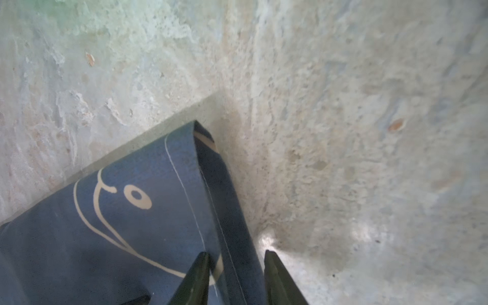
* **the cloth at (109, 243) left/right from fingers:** 10.7cm left
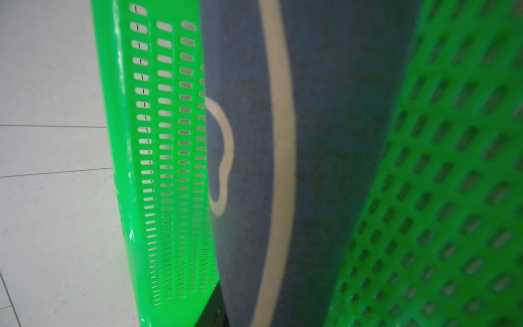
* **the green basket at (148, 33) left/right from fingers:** 5.9cm left
